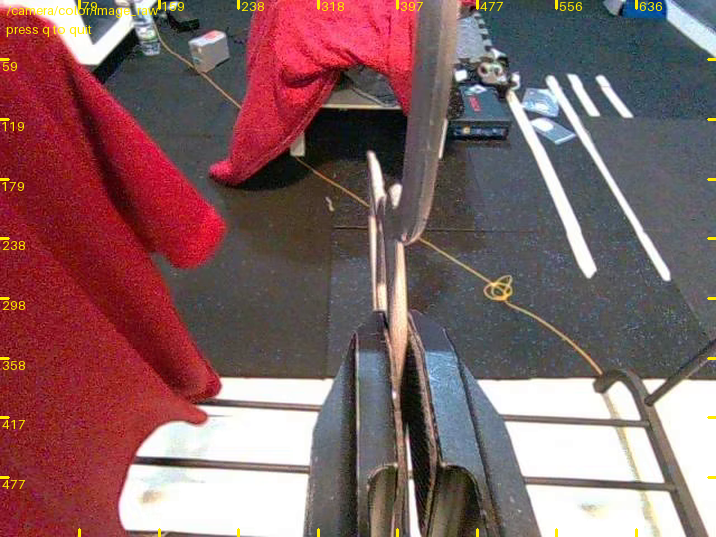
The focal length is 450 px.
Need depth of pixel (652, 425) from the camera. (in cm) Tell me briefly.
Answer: Maybe 82.8 cm.
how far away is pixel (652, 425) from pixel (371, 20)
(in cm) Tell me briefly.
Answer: Close to 103.0 cm.
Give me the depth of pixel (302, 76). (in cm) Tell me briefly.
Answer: About 105.1 cm from the camera.
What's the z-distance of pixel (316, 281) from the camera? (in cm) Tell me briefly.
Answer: Close to 111.8 cm.
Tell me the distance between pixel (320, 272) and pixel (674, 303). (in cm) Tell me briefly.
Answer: Straight line: 89.7 cm.
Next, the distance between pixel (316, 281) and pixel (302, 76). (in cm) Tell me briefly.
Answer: That's roughly 48.5 cm.
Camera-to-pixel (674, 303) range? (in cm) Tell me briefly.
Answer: Roughly 113.4 cm from the viewpoint.
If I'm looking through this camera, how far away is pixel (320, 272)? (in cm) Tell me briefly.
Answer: Close to 113.6 cm.
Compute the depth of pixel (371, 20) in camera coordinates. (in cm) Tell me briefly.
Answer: Close to 105.3 cm.
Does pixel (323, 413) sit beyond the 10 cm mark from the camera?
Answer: no
